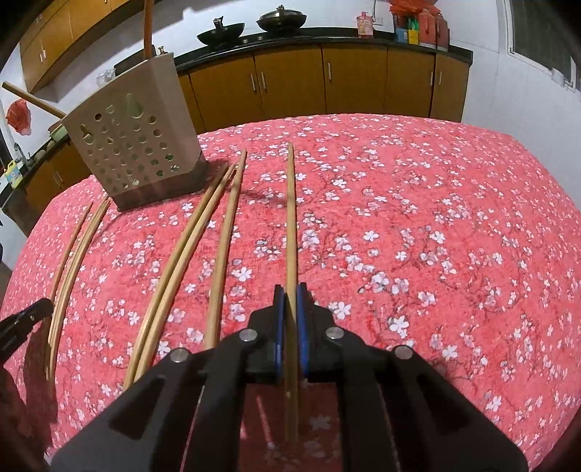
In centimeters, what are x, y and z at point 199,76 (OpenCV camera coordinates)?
(-50.3, -90.1, 93.6)

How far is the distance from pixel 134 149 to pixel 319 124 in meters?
0.24

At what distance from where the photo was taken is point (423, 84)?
1.04 m

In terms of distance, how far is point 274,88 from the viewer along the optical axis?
3.523 ft

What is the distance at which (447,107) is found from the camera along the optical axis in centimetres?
115.2

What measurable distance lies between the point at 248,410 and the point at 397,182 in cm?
21.6

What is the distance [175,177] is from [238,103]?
46.20 inches

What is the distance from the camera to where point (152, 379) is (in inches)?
1.97

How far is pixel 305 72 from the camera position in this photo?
1.01 metres

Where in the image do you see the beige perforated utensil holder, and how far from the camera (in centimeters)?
(134, 145), 16.3 centimeters

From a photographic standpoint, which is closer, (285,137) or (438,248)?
(438,248)

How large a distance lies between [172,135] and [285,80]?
3.889 feet

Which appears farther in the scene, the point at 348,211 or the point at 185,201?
the point at 185,201

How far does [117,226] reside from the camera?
0.20 metres

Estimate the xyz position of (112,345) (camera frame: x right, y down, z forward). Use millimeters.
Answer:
(-134, 82, 113)

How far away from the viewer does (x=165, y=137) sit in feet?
0.54

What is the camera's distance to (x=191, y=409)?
50 mm

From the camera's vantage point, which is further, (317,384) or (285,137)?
(285,137)
